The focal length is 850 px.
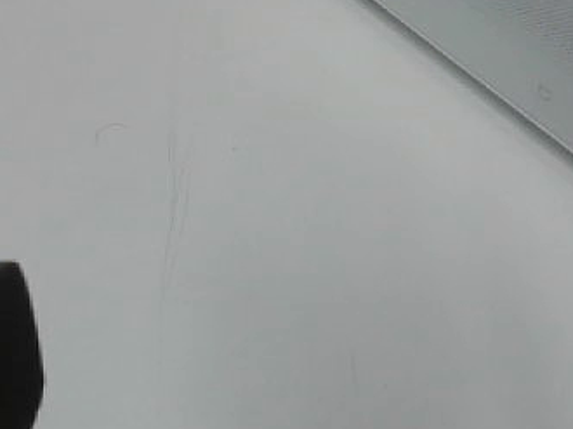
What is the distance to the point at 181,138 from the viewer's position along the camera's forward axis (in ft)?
1.497

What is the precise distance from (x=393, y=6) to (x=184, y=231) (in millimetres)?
182

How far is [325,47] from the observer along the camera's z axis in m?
0.491

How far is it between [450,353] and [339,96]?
0.158 meters

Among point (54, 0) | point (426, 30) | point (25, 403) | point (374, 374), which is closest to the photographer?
point (25, 403)

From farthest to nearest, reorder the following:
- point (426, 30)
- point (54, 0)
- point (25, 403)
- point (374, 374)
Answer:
point (54, 0)
point (426, 30)
point (374, 374)
point (25, 403)

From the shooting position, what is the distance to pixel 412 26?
48.6cm

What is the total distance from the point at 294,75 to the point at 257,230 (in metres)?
0.104

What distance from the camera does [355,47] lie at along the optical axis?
491 mm

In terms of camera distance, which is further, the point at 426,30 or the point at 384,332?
the point at 426,30

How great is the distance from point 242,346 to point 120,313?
0.057m

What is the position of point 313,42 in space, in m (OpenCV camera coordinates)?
(0.015, -0.100, 0.494)

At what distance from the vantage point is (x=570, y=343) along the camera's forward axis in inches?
15.14

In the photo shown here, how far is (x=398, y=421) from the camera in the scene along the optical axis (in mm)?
368

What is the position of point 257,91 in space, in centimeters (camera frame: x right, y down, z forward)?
(-1.6, -6.8, 47.4)

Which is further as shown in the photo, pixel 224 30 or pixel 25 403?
pixel 224 30

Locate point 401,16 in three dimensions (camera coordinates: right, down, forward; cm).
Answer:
(6.7, -11.5, 48.8)

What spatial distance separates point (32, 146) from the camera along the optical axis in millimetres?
456

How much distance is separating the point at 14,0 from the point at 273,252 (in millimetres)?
236

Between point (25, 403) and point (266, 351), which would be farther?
point (266, 351)

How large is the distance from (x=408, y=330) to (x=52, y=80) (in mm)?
240

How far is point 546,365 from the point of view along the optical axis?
37.9 centimetres

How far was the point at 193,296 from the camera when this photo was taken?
404 millimetres
